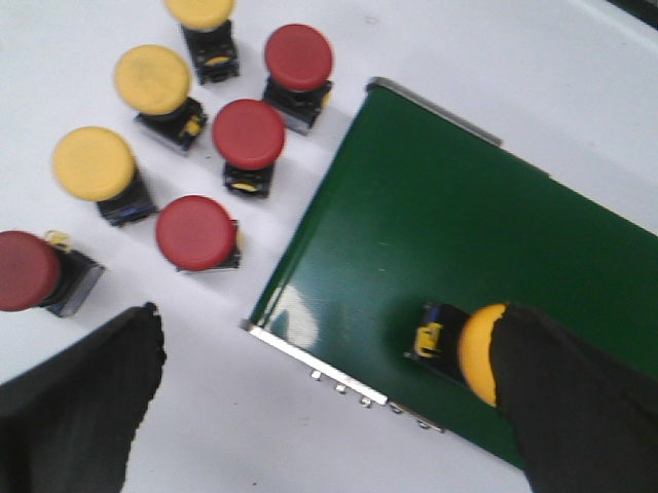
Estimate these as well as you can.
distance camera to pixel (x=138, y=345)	10 centimetres.
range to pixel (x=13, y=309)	23 centimetres.
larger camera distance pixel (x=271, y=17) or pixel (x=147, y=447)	Pixel (x=271, y=17).
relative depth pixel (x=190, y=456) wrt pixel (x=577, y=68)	-8 centimetres.
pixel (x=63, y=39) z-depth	33 centimetres.
